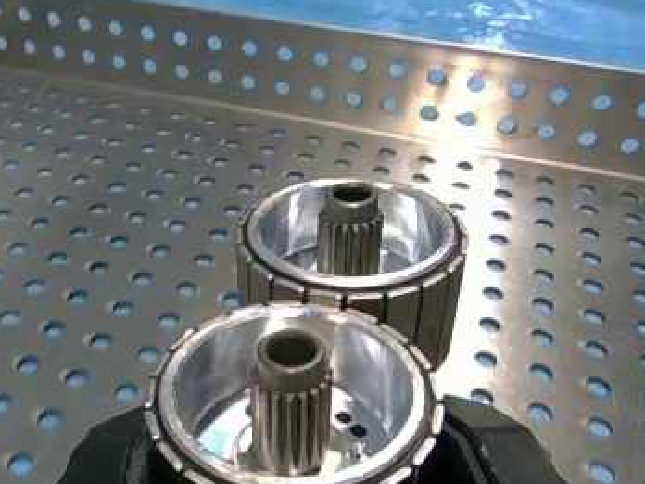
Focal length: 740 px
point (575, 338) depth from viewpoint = 22.5 centimetres
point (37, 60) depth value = 34.2 centimetres
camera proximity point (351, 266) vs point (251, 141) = point (351, 266)
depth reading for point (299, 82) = 32.0 centimetres
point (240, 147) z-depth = 30.0 centimetres
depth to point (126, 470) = 7.3 centimetres
